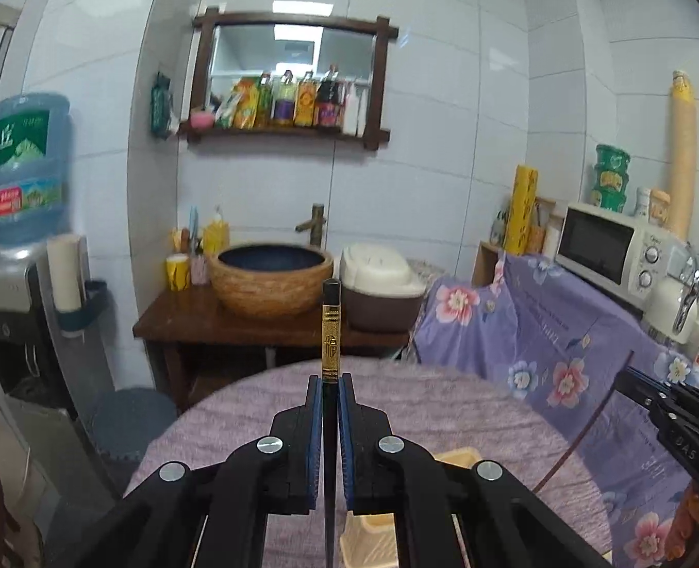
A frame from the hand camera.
Relative to the camera, the point at (603, 289) sits at a depth of 30.7 inches.
The point at (421, 444) has a depth from the camera of 19.2 inches.
Relative to the camera, the point at (114, 355) sits at a depth of 31.5 inches.
The range offset of the point at (278, 350) beyond the point at (101, 194) is 17.0 inches.
